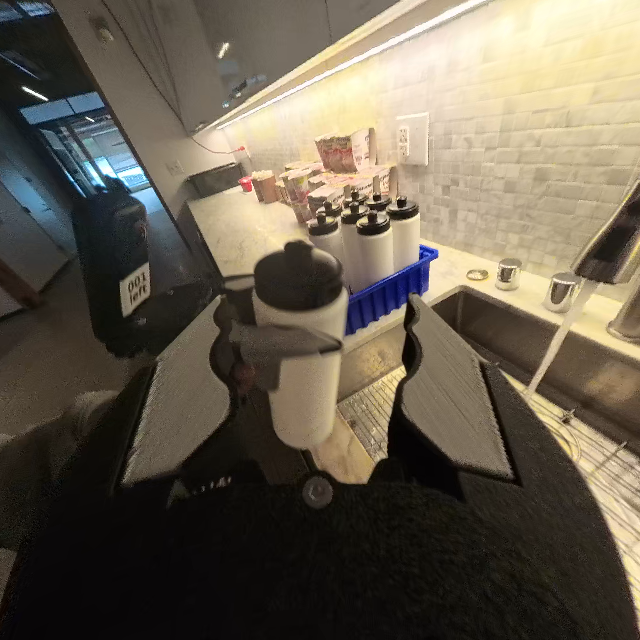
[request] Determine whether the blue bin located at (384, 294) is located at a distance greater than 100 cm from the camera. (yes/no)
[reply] No
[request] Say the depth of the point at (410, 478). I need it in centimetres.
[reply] Close to 7.2 cm.
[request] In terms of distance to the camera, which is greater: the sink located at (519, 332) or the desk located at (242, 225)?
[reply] The desk sits farther back.
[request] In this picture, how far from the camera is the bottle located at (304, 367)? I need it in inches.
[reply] I'd say 8.1 in.
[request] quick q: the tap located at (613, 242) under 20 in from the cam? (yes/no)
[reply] Yes
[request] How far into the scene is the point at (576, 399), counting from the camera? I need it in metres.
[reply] Approximately 0.526 m.
